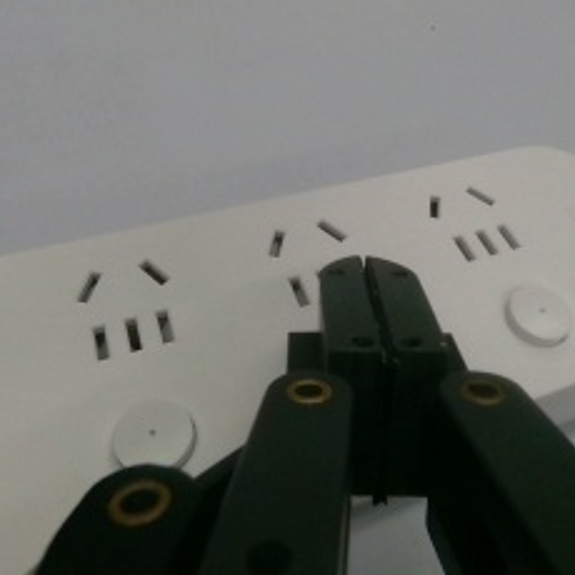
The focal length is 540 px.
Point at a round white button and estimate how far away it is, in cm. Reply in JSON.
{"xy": [538, 308], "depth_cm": 12.0}
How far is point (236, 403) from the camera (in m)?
0.103
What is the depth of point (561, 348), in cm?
11.6
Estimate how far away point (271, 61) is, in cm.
22.0
